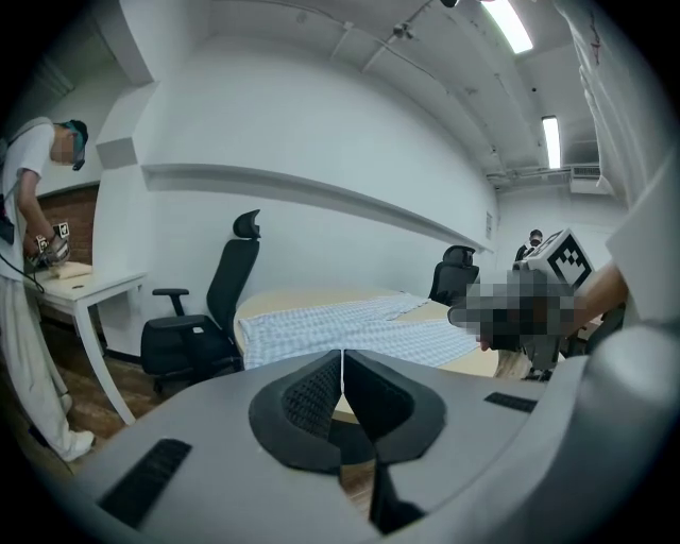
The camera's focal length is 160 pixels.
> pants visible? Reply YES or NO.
YES
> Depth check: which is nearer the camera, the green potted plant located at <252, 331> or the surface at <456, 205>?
No green potted plant in view, so I can't say.
